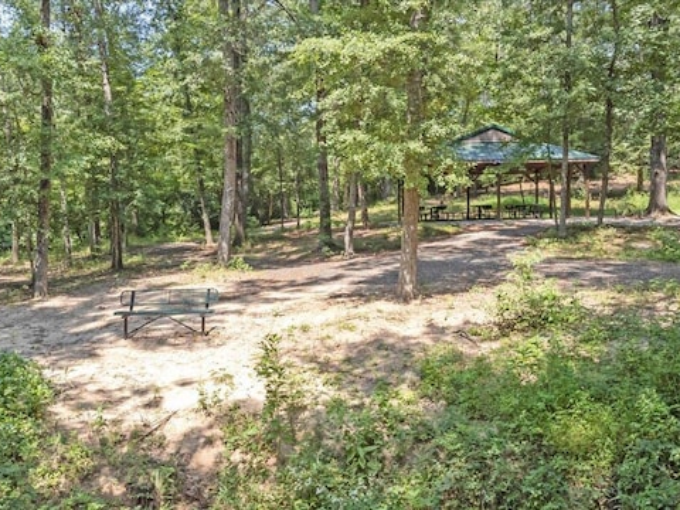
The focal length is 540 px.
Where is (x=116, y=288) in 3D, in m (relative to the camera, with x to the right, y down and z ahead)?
(-5.67, 0.85, 13.79)

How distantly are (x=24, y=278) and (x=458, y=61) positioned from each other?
1566cm

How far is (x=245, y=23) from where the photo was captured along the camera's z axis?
1531 centimetres

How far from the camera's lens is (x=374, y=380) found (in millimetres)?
6839

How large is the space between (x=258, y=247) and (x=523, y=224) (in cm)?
1097

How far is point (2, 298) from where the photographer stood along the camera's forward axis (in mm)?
13632

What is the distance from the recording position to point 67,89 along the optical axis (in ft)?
44.2

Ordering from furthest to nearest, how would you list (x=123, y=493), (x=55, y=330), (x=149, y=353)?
(x=55, y=330) > (x=149, y=353) > (x=123, y=493)

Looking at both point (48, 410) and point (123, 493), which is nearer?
point (123, 493)

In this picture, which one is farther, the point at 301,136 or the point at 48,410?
the point at 301,136

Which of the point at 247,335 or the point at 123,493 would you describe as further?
the point at 247,335

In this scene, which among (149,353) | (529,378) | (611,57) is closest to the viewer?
(529,378)

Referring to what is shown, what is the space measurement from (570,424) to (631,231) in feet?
46.1

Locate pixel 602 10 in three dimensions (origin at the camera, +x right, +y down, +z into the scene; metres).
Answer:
(8.63, -8.02, 17.76)

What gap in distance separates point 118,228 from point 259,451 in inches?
529

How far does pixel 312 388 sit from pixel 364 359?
1137mm

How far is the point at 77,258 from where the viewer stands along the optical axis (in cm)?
2182

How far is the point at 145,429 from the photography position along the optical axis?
6.03m

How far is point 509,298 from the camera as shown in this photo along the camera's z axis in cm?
811

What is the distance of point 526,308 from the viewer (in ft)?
26.2

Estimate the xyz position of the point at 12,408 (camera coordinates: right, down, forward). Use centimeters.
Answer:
(-367, 172, 607)

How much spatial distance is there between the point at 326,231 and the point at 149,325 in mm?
9396

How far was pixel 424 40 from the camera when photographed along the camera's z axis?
27.7 ft
